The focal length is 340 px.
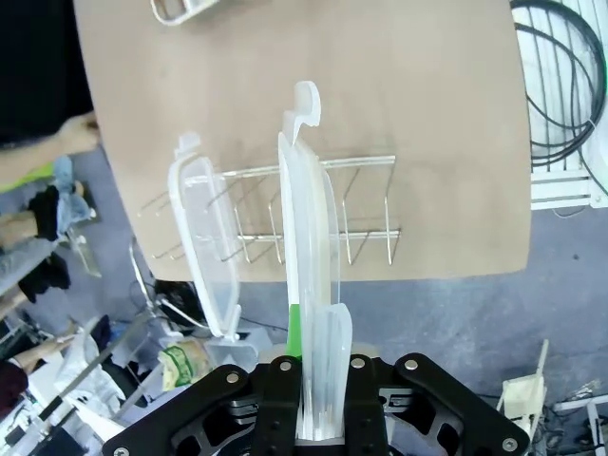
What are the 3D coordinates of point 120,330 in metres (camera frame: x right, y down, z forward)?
(-1.400, 0.764, 2.283)

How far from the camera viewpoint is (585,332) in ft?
3.89

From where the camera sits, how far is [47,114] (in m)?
0.53

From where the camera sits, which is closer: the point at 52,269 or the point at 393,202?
the point at 393,202

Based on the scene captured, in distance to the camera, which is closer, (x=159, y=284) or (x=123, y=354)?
(x=159, y=284)

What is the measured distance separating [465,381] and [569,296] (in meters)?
0.69

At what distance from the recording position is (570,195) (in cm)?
42.5

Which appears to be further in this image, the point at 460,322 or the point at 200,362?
the point at 200,362

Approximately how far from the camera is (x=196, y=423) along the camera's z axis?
0.08 meters

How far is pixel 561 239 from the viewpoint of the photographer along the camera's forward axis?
1.09 metres

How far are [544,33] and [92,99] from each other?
693mm

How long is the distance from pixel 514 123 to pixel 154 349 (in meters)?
2.58

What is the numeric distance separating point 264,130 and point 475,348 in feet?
4.92

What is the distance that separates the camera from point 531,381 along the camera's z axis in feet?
3.85

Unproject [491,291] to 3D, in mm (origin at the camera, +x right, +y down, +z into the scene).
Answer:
(789, 260, 1290)

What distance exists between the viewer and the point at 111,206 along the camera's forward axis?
1.83 metres

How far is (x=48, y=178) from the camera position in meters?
1.84
